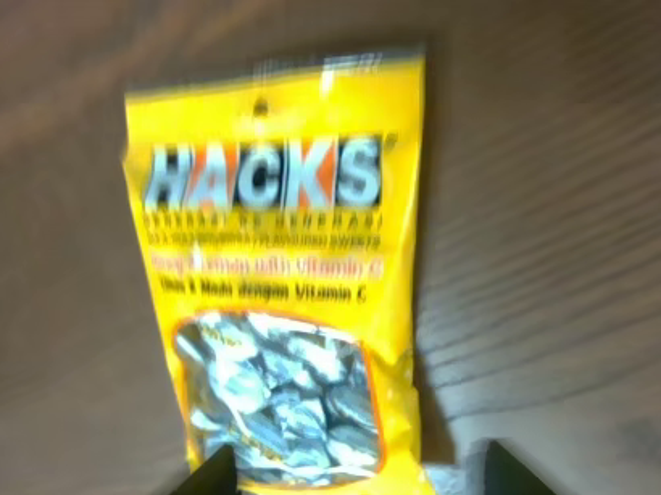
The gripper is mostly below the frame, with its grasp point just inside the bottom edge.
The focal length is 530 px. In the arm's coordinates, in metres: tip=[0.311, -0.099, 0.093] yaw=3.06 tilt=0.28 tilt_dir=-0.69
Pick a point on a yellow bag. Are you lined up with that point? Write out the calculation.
Yellow bag: pixel (273, 153)
Going straight down, the gripper lands at: (412, 325)
Gap right in the image: about -0.048 m
Gap up in the image: about 0.055 m
Image right, in the arm's axes = (cos(yaw), sin(yaw)) = (cos(3.06), sin(3.06)) = (-0.997, 0.082)
Image up, in the arm's axes = (-sin(yaw), cos(yaw)) = (-0.082, -0.997)
Move = gap right * image right + gap up * image up = -0.048 * (-0.997, 0.082) + 0.055 * (-0.082, -0.997) = (0.043, -0.059) m
Target = tip + move = (0.311, -0.099) + (0.043, -0.059) = (0.354, -0.158) m
Length of the move = sqrt(0.043^2 + (-0.059)^2) = 0.073 m
Lined up (within 0.02 m)? 0.073 >= 0.02, so no
